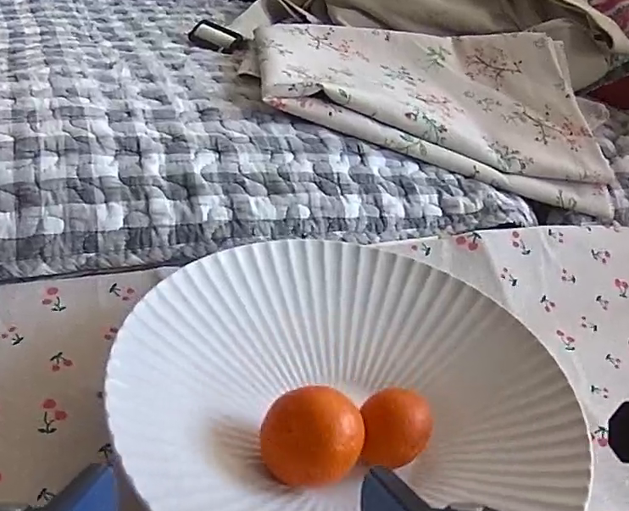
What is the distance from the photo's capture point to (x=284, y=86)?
430mm

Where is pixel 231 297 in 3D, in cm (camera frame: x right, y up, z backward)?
(-4.1, -2.1, -30.8)

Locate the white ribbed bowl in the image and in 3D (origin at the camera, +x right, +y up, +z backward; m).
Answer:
(503,353), at (0.097, -0.048, -0.310)

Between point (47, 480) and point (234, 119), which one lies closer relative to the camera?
point (47, 480)

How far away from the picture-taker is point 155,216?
359 mm

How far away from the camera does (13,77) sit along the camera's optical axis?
1.360 feet

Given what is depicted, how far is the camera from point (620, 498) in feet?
0.936

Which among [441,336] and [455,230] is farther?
[455,230]

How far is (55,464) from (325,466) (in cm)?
11.5

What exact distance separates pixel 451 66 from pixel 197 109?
0.280 metres

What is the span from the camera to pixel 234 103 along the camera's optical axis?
445mm

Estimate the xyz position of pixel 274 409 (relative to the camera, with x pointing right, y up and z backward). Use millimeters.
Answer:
(-16, -64, -257)

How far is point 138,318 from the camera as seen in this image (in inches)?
10.63

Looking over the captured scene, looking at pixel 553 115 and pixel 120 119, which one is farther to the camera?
pixel 553 115

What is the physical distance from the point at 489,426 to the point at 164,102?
30.1cm

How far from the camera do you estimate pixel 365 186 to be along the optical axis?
0.423m

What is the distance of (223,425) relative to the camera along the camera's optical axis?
26.0 centimetres

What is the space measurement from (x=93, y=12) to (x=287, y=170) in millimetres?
404
